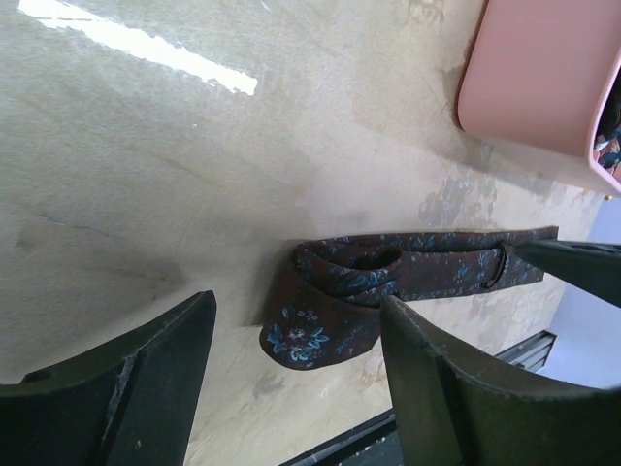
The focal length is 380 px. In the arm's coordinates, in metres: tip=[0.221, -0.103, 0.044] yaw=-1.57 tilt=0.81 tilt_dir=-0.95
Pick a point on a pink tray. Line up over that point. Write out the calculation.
Pink tray: at (544, 65)
Where the gripper would land: (244, 264)
Error right in the picture ≈ 0.163 m
Error up in the picture ≈ 0.087 m
Picture right, in the arm's axes = (cos(yaw), sin(yaw)) = (cos(-1.57), sin(-1.57)) = (0.001, -1.000)
Picture up, in the arm's axes = (-sin(yaw), cos(yaw)) = (1.000, 0.001)
Move = error right × picture right + error up × picture up = 0.163 × (0.001, -1.000) + 0.087 × (1.000, 0.001) = (0.087, -0.163) m
Target = tip + move = (0.221, -0.103) + (0.087, -0.163) = (0.308, -0.266) m
Length of the move = √(0.087² + (-0.163)²) = 0.185 m
Lined up before moving (within 0.02 m)? 0.185 ≥ 0.02, so no
